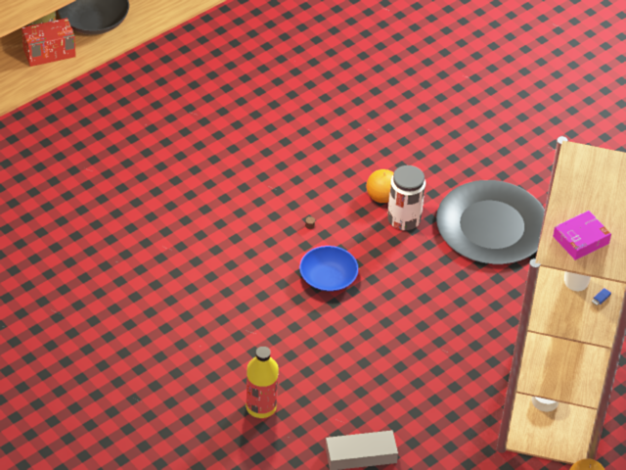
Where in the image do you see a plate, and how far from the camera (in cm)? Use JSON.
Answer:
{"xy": [491, 221], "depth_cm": 489.7}

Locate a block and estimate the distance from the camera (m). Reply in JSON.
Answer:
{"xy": [361, 450], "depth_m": 4.417}

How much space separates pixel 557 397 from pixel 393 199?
2.338 ft

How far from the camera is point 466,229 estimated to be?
4.88 metres

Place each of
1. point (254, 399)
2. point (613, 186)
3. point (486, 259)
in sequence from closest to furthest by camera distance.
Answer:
point (613, 186) → point (254, 399) → point (486, 259)

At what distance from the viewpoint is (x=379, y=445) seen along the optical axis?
4.43m

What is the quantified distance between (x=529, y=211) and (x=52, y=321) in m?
1.13

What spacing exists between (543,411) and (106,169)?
118.2 cm

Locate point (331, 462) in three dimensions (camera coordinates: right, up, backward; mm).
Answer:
(37, -469, -4402)

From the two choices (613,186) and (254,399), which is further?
(254,399)

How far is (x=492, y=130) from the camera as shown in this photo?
5.10 metres

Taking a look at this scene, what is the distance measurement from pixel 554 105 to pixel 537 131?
0.336 ft

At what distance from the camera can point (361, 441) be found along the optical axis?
443.3 centimetres

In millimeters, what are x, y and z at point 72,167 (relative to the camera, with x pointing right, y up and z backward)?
(-558, 156, -4960)

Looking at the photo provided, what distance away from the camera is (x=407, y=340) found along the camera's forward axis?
4662mm

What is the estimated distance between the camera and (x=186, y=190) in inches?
194.02

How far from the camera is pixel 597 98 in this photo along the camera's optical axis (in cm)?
518.5

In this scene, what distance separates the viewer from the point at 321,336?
4659mm

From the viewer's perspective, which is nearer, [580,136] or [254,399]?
[254,399]
